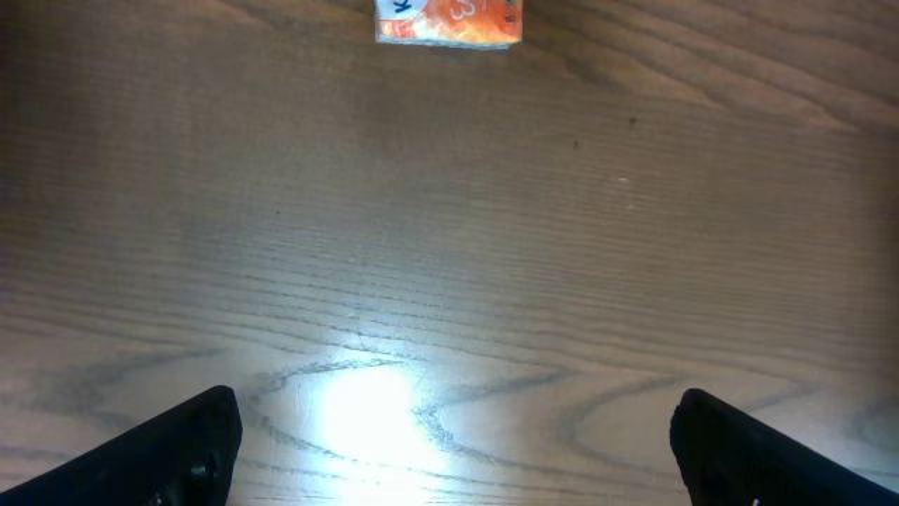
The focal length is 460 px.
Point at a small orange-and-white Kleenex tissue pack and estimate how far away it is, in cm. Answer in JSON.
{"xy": [467, 23], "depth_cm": 22.4}
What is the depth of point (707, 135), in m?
0.28
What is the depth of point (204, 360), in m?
0.27
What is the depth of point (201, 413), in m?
0.09
